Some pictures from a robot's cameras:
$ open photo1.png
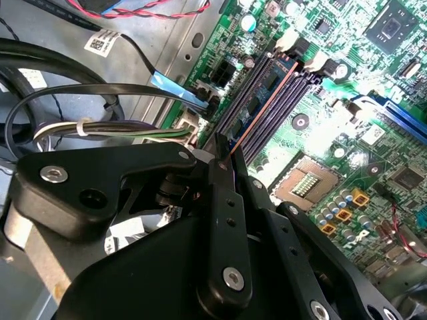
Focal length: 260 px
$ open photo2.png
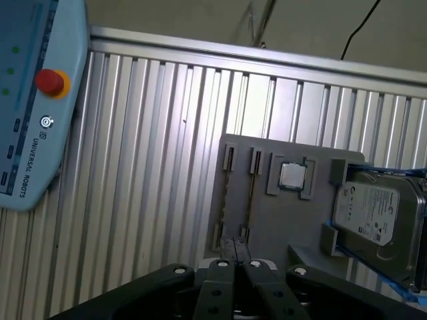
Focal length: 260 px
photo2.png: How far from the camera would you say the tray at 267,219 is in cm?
Around 37.1 cm.
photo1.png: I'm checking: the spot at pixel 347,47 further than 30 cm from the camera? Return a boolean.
False
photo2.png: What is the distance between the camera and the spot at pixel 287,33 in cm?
Around 108.5 cm.
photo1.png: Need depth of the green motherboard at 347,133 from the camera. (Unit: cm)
Around 18.5 cm.
